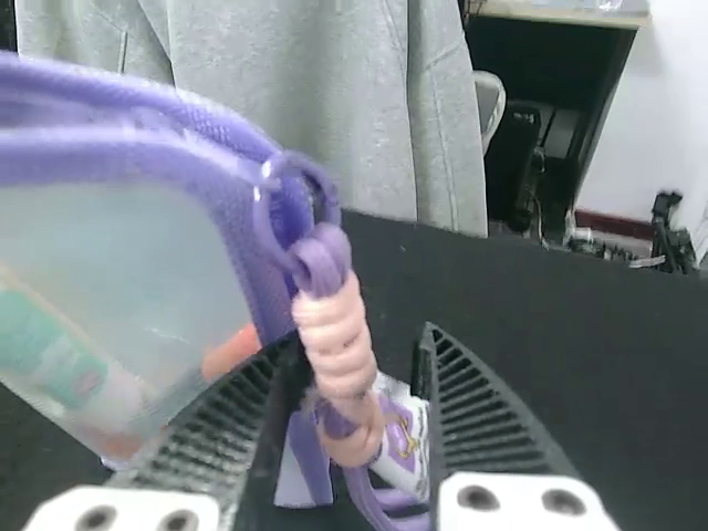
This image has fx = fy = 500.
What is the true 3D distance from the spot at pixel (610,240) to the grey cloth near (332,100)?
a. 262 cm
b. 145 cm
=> b
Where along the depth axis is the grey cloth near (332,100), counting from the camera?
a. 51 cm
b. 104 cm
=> a
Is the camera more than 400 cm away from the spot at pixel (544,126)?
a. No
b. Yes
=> a
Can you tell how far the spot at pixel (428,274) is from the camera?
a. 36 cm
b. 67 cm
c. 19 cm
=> a
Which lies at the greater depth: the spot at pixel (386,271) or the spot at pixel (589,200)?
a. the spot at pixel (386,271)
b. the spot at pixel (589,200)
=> b
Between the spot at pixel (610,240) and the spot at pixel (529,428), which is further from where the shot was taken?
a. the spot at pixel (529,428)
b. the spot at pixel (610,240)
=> b
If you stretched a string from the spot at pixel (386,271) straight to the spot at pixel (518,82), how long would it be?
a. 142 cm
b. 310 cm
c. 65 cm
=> a
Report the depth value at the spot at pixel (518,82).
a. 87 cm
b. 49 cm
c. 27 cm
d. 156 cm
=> d
